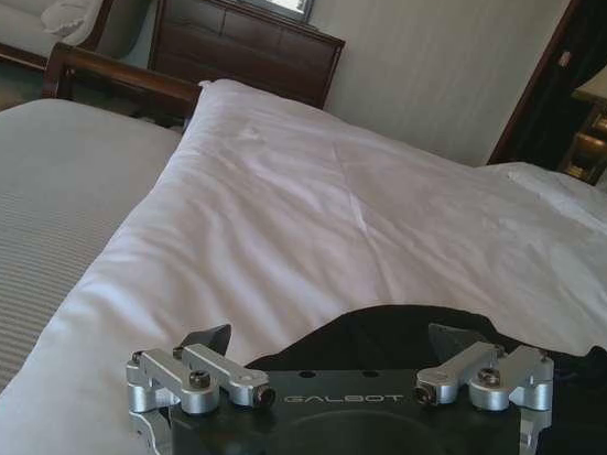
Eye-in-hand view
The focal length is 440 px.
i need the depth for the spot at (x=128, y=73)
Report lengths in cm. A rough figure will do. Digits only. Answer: 136
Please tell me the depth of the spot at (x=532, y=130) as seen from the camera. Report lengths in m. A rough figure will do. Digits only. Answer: 3.41
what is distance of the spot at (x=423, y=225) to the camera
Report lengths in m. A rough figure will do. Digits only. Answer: 0.74
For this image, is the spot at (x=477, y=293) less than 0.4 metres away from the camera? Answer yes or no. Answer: No
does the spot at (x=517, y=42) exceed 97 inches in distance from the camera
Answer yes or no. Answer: Yes
